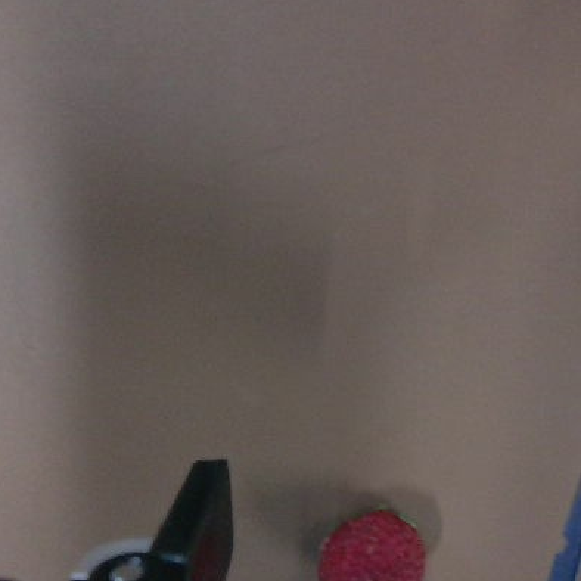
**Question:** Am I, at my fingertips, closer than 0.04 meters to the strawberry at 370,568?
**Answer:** No

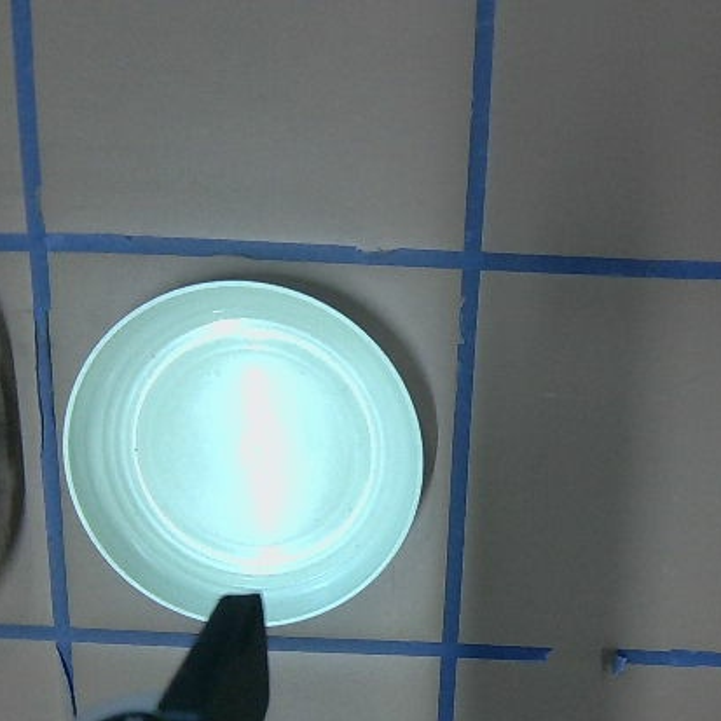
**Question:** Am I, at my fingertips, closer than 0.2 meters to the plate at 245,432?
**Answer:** No

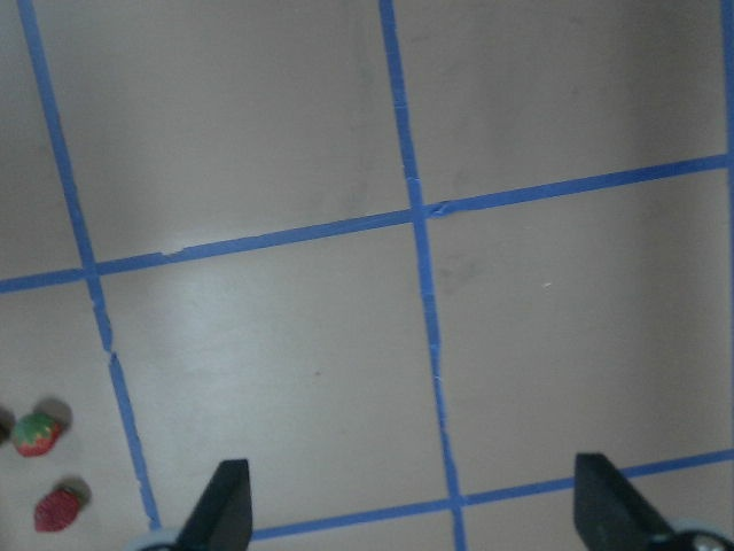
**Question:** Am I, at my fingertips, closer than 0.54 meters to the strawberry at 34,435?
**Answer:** Yes

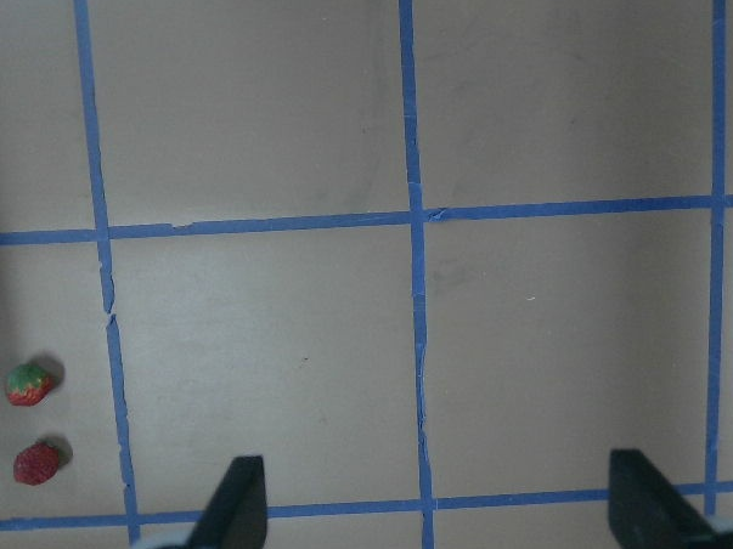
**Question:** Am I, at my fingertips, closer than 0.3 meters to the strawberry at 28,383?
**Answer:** No

